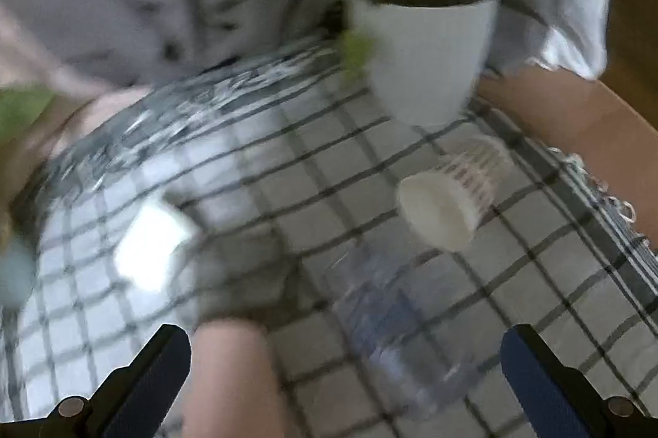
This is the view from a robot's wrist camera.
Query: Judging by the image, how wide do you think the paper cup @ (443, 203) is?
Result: Approximately 57 mm
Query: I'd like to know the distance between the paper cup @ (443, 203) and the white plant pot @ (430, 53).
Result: Approximately 136 mm
